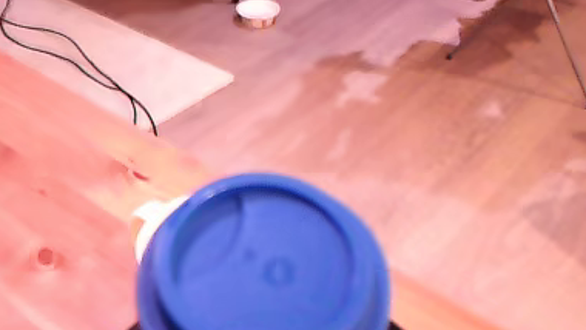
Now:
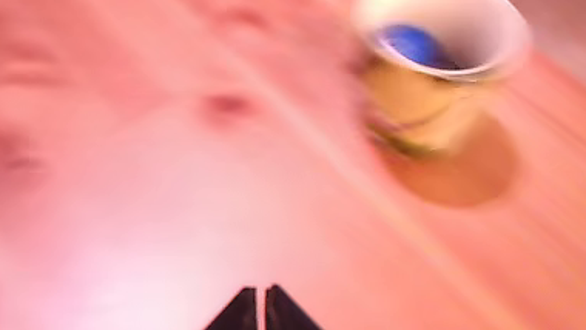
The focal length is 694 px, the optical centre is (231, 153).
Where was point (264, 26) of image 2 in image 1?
[65, 267]
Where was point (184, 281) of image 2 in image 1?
out of view
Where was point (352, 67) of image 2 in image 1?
hidden
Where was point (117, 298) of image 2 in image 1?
out of view
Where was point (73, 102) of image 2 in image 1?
out of view
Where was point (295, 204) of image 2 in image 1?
out of view
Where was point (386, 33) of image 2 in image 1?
hidden
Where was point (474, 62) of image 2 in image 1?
hidden
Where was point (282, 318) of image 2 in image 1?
on the gripper
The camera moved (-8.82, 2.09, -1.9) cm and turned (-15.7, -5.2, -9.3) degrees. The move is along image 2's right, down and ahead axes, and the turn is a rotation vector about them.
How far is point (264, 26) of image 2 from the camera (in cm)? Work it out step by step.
Match in image 1: (65, 267)
Lens distortion: small
With the camera's turn undone = (65, 267) rotated by (15.7, 5.2, 9.3) degrees = (130, 53)
Disparity in x = 130 - 264 = -134 px
Pixels from centre = 130 - 231 = -101 px
Depth = (focal length * move right - pixels from centre * move ahead) / disparity = (694 * (-8.82) - (-101) * (-1.9)) / (-134) = (-6121.08 - 191.9) / (-134) = -6312.98 / (-134) = 47.1 cm
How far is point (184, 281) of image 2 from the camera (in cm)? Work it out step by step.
Match in image 1: out of view, so can't triangulate
Depth ≈ 36.3 cm
